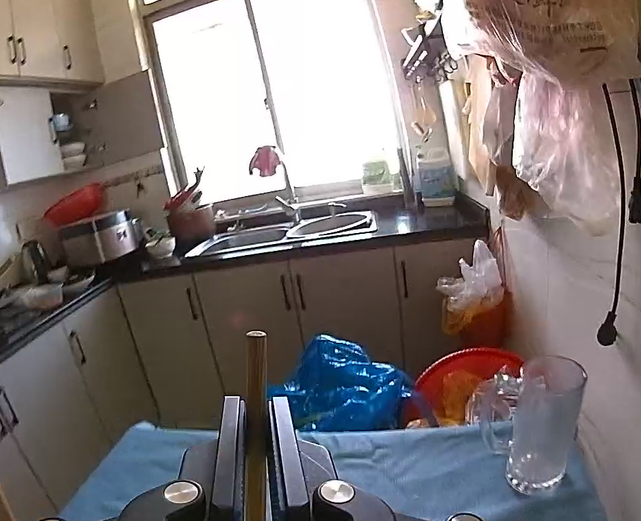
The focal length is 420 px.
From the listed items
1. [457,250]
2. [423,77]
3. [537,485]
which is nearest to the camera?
[537,485]

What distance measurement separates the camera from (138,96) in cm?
187.7

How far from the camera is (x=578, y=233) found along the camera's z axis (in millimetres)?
686

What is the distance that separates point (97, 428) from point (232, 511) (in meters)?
1.57

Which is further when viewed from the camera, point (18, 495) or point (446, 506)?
point (18, 495)

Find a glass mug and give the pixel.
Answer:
(541,430)

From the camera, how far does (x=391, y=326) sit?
4.877ft

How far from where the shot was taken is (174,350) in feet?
5.34

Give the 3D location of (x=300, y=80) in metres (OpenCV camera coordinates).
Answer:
(-0.069, -0.867, 1.900)

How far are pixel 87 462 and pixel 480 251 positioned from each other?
1484mm

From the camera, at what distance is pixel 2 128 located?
124.1cm

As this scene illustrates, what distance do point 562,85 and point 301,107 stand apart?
1.63 meters

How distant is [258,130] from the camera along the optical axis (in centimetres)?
199.2

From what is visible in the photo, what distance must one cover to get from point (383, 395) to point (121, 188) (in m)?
1.81

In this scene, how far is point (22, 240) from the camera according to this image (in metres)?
1.64

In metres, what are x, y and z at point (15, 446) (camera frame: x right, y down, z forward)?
(-0.876, 0.538, 0.901)

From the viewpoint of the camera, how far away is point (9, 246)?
5.080ft

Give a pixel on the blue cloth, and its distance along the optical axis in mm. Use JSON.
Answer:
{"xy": [428, 478], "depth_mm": 472}

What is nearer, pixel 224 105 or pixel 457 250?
pixel 457 250
